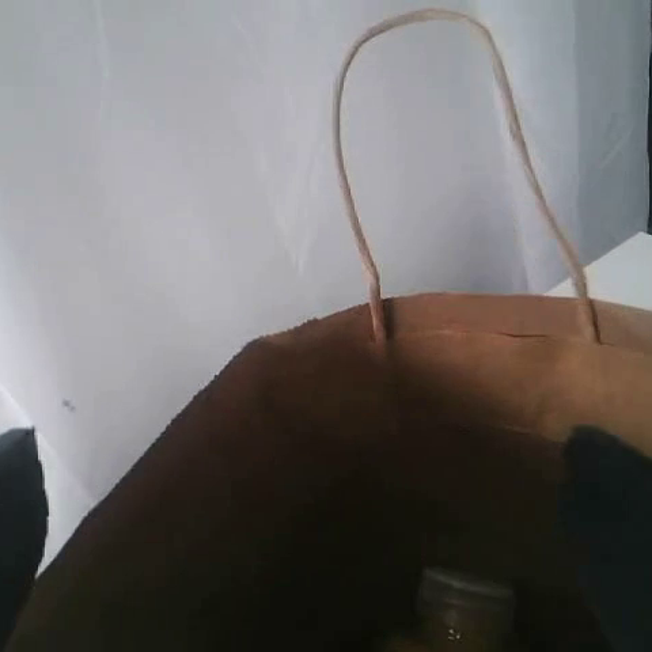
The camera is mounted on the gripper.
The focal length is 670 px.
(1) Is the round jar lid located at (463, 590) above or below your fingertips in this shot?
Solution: In the shot, the round jar lid located at (463, 590) is below the fingertips.
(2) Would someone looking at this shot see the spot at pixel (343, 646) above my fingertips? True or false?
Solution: False.
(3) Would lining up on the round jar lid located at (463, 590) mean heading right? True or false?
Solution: true
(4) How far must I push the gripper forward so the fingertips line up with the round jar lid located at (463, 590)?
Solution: I'd say 0.11 m.
